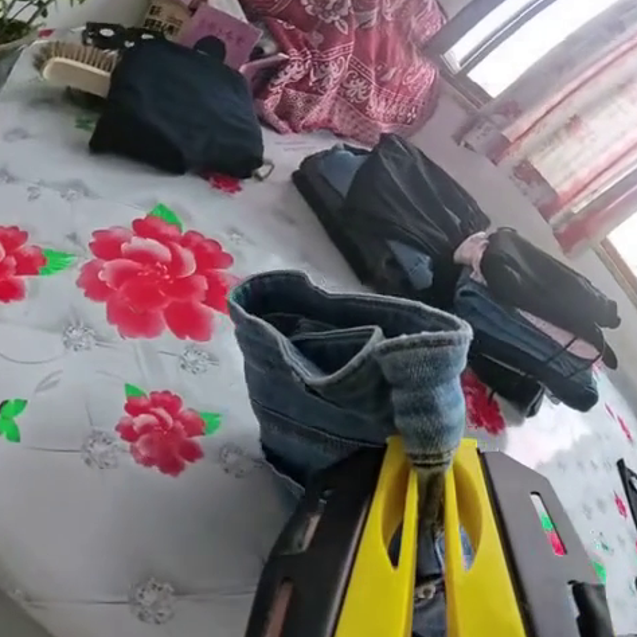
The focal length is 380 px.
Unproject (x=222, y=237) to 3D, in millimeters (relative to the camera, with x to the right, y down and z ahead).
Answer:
(-118, -101, 475)

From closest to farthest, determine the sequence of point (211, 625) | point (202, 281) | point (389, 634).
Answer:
point (389, 634)
point (211, 625)
point (202, 281)

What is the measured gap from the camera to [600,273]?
1.402 meters

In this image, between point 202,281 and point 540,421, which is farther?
point 540,421

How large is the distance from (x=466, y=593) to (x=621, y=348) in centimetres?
202.6

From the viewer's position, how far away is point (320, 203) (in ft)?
2.096

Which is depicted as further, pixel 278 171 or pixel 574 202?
pixel 574 202

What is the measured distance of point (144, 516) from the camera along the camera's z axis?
0.716 ft

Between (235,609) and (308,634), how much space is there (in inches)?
7.71

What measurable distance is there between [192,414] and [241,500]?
0.078 meters

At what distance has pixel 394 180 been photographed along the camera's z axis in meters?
0.567

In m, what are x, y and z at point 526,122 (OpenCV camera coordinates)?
(0.692, -0.789, 1.232)

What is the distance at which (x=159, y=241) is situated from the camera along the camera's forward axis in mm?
412

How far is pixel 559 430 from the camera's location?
2.189 feet

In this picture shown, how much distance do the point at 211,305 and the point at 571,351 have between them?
20.53 inches

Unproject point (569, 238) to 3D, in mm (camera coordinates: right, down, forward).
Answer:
(993, -399, 1365)

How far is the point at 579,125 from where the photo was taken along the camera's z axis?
1161mm

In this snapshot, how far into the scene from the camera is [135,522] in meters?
0.212

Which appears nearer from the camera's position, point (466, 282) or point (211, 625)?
point (211, 625)

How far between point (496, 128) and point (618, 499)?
1354mm

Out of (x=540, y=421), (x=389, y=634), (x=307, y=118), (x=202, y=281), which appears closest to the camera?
(x=389, y=634)

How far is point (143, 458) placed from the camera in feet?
0.812

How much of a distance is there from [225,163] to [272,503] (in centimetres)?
45.9
